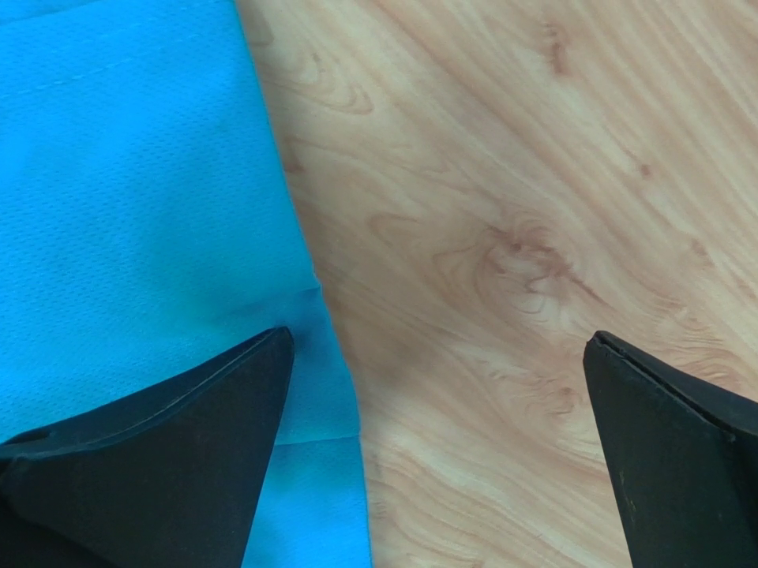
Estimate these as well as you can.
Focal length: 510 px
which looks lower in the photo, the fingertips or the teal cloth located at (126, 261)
The fingertips.

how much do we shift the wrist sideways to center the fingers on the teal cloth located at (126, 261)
Left 0.080 m.

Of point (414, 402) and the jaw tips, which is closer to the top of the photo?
The jaw tips.

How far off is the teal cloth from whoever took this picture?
0.131 m.

